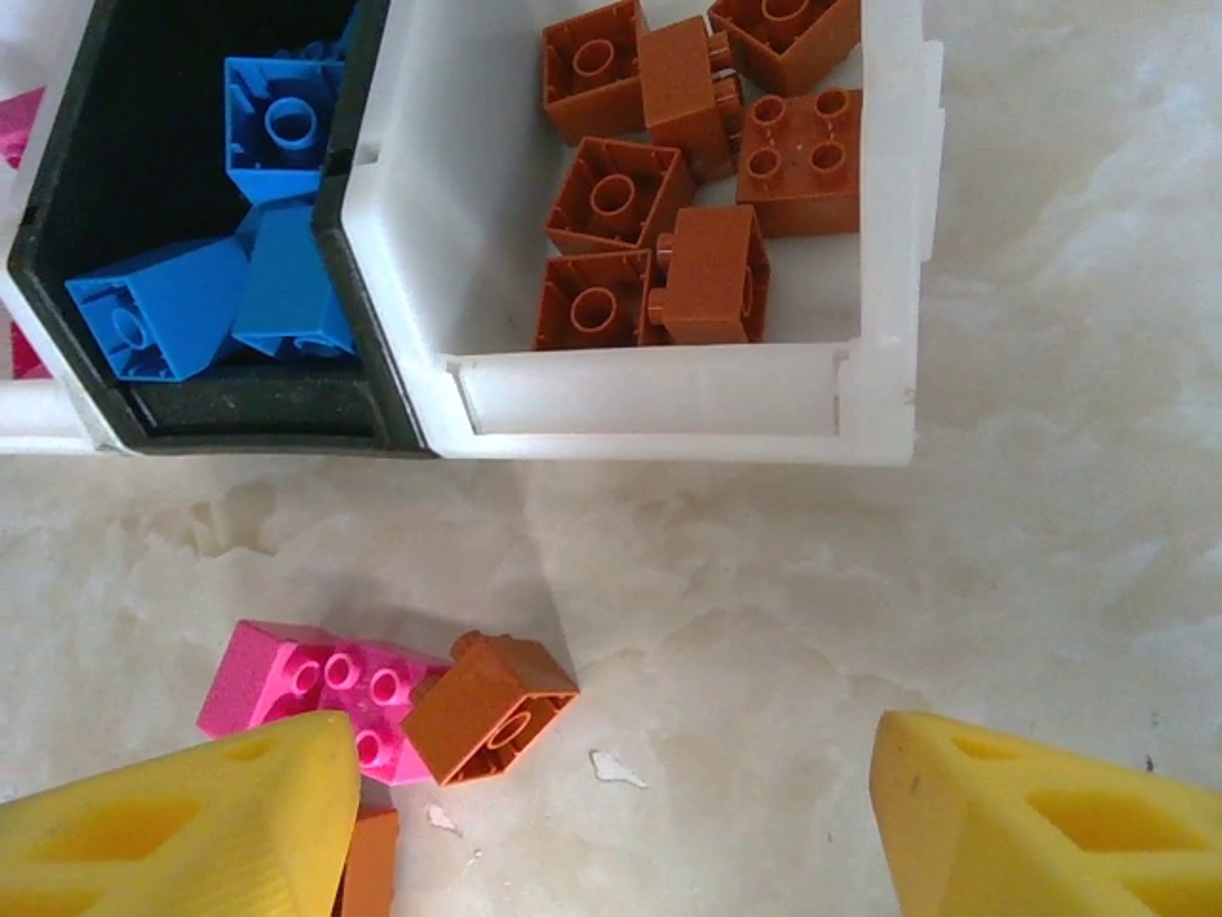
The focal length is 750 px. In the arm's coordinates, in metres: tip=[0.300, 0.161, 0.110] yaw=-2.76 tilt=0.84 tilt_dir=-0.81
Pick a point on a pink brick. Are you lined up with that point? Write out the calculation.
Pink brick: at (281, 669)
Where the gripper would land if lowered vertically: (769, 731)
Gap right in the picture ≈ -0.125 m
Gap up in the picture ≈ 0.016 m
Picture right, in the arm's axes = (cos(yaw), sin(yaw)) = (cos(-2.76), sin(-2.76)) = (-0.928, -0.372)
Picture up, in the arm's axes = (-sin(yaw), cos(yaw)) = (0.372, -0.928)
Move = gap right × picture right + gap up × picture up = -0.125 × (-0.928, -0.372) + 0.016 × (0.372, -0.928) = (0.122, 0.032) m
Goal = tip + move = (0.300, 0.161) + (0.122, 0.032) = (0.422, 0.193) m
Distance to move = √(0.122² + 0.032²) = 0.126 m
Lined up (within 0.02 m)? 0.126 ≥ 0.02, so no
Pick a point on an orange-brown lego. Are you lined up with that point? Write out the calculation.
Orange-brown lego: at (478, 715)
Where the gripper would land if lowered vertically: (769, 731)
Gap right in the picture ≈ -0.062 m
Gap up in the picture ≈ 0.004 m
Picture right, in the arm's axes = (cos(yaw), sin(yaw)) = (cos(-2.76), sin(-2.76)) = (-0.928, -0.372)
Picture up, in the arm's axes = (-sin(yaw), cos(yaw)) = (0.372, -0.928)
Move = gap right × picture right + gap up × picture up = -0.062 × (-0.928, -0.372) + 0.004 × (0.372, -0.928) = (0.059, 0.019) m
Goal = tip + move = (0.300, 0.161) + (0.059, 0.019) = (0.359, 0.180) m
Distance to move = √(0.059² + 0.019²) = 0.062 m
Lined up (within 0.02 m)? 0.062 ≥ 0.02, so no
